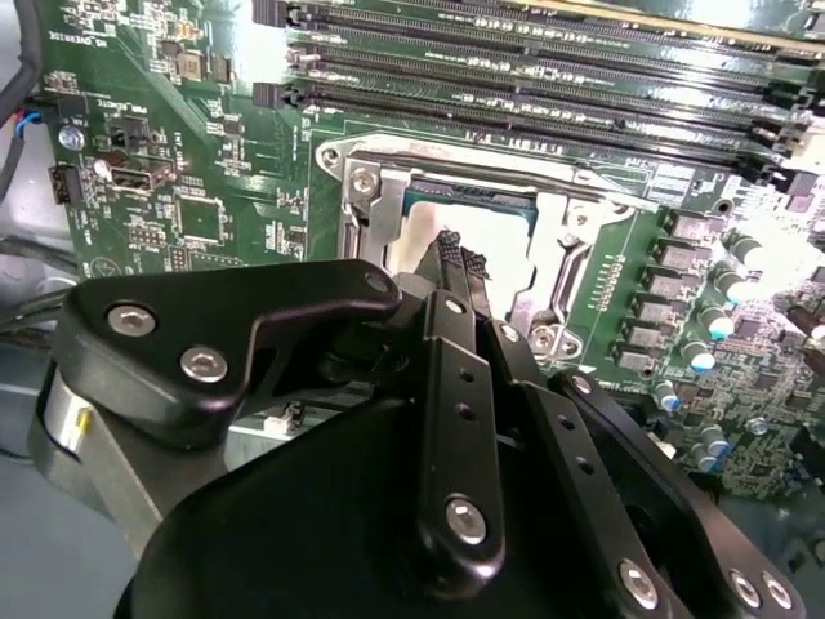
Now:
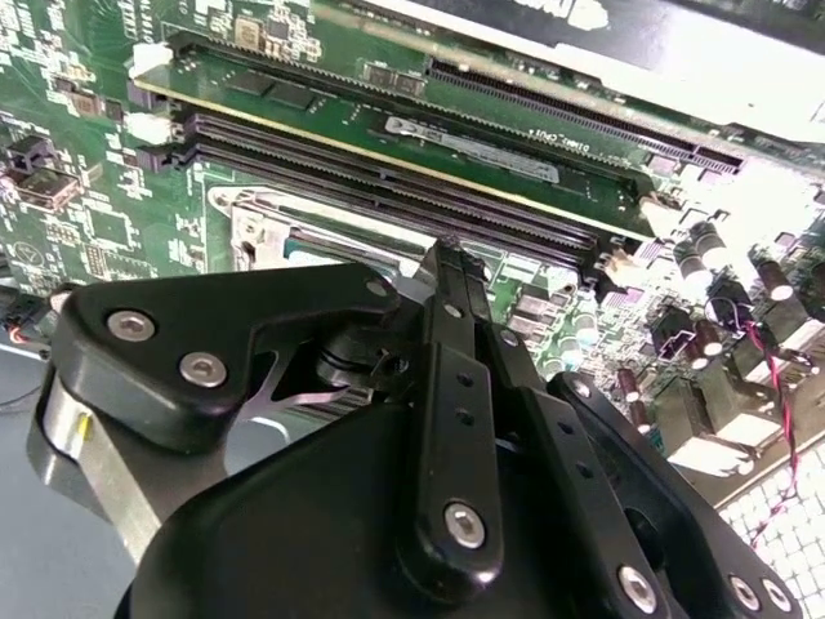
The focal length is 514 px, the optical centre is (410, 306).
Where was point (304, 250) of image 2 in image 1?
[427, 201]
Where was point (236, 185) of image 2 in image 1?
[348, 137]
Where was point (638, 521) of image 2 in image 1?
on the gripper
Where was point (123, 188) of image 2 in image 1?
[220, 165]
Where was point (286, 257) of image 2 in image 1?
[405, 213]
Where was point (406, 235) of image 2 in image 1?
[538, 167]
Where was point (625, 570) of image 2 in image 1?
on the gripper
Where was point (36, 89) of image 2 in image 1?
[139, 60]
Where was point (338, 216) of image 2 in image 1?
[462, 155]
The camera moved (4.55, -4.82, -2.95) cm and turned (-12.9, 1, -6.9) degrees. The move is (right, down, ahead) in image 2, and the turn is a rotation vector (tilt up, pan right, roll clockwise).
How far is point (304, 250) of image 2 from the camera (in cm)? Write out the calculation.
In image 1: (427, 201)
Lens distortion: small
With the camera's turn undone = (427, 201) rotated by (12.9, -1, 6.9) degrees = (440, 75)
Disparity in y = 75 - 250 = -175 px
Pixels from centre = 75 - 306 = -231 px
Depth = (focal length × move down - pixels from centre × move ahead) / disparity = (514 × (-4.82) - (-231) × (-2.95)) / (-175) = (-2477.48 - 681.45) / (-175) = -3158.93 / (-175) = 18.1 cm
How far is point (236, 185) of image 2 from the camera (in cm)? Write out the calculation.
In image 1: (348, 137)
Lens distortion: small
With the camera's turn undone = (348, 137) rotated by (12.9, -1, 6.9) degrees = (362, -12)
Disparity in y = -12 - 185 = -197 px
Pixels from centre = -12 - 306 = -318 px
Depth = (focal length × move down - pixels from centre × move ahead) / disparity = (514 × (-4.82) - (-318) × (-2.95)) / (-197) = (-2477.48 - 938.1) / (-197) = -3415.58 / (-197) = 17.3 cm
